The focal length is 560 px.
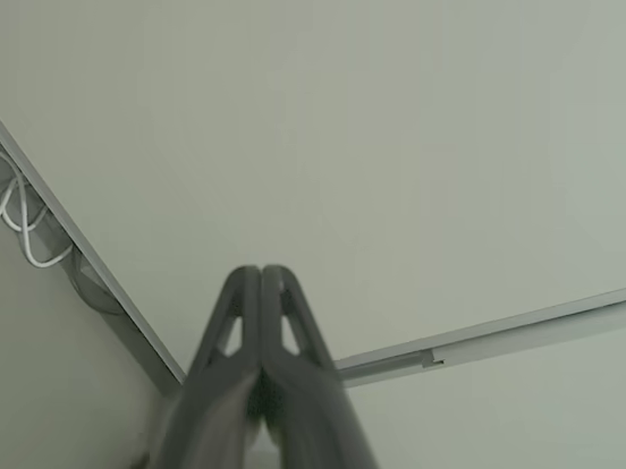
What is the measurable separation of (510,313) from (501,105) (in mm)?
343

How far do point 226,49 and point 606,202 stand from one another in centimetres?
53.3

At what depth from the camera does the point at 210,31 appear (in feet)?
2.08

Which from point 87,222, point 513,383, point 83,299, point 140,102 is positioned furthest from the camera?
point 513,383

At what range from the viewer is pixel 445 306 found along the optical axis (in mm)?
866

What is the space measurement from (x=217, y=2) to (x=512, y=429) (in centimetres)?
86.4

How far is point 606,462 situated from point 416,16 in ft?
2.95

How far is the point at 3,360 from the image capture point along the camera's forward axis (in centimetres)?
67.7

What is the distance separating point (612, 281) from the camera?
833 millimetres

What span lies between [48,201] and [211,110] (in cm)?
27.9

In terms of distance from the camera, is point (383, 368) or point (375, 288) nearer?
point (375, 288)

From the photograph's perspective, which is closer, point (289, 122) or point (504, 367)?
point (289, 122)

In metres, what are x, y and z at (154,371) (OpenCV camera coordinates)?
(-0.292, 0.254, 1.008)

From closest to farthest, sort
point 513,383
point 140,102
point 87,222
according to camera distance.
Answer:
point 140,102 → point 87,222 → point 513,383

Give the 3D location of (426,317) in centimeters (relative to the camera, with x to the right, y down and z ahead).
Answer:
(17.9, 13.1, 88.0)

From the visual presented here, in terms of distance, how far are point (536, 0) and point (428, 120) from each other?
172 millimetres

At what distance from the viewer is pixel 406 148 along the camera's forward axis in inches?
28.31

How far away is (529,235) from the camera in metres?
0.79

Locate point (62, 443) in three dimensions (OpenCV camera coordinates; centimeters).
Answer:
(-34.2, 28.7, 73.0)

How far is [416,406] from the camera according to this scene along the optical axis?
98.8 centimetres

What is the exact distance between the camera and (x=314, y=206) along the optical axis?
0.77m

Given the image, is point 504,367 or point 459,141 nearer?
point 459,141

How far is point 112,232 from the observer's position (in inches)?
31.07
